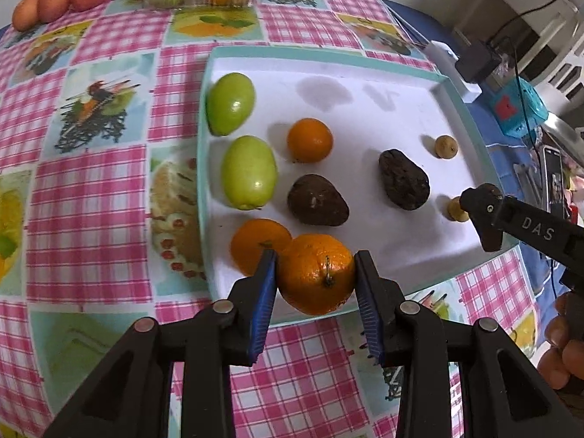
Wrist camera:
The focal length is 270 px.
Operator: Ranking the tray at (377, 106) and the small orange at (309, 139) by distance from the camera, which comes out farther? Tell me briefly.
Robot: The tray is more distant.
Operator: In three-dimensional space, how far apart are the small orange at (309, 139) and the tray at (377, 106) (mm)? Roughly is fine. Tell me briefly.
Robot: That's roughly 117 millimeters.
Operator: i wonder if the small orange at (309, 139) is wider than 20 millimeters
(yes/no)
Robot: yes
